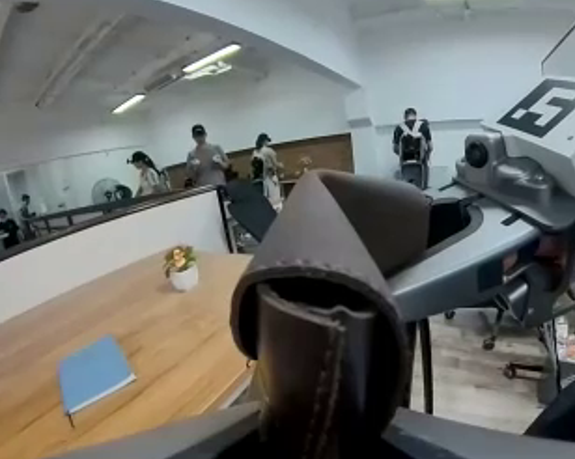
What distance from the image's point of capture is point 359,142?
15.349 feet

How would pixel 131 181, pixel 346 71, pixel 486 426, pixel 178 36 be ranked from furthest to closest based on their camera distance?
1. pixel 131 181
2. pixel 178 36
3. pixel 346 71
4. pixel 486 426

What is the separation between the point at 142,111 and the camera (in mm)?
6777

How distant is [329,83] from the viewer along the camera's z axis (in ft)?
15.555

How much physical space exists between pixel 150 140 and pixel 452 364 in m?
7.827

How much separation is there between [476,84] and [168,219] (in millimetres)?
4386

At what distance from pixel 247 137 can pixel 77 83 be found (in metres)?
3.827

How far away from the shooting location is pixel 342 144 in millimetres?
4908

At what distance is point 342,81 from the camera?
3.822 metres

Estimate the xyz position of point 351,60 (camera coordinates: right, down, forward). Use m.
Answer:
(0.928, -2.545, 3.866)

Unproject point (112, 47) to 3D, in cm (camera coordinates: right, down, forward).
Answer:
(-294.8, -311.2, 399.6)

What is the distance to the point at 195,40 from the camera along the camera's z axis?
4.372m

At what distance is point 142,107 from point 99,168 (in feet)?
6.282

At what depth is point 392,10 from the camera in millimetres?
3609

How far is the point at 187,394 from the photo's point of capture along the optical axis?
438 mm

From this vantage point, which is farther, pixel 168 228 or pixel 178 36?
pixel 178 36

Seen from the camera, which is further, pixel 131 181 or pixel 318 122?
pixel 131 181

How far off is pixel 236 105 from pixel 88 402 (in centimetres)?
599.6

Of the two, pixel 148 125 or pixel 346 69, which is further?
pixel 148 125

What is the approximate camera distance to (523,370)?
3.629ft

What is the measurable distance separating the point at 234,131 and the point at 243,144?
35.8 centimetres

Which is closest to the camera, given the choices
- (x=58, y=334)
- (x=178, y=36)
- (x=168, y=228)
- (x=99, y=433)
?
(x=99, y=433)

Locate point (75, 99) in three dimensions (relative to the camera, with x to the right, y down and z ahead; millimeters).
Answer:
(-4844, -3043, 5444)
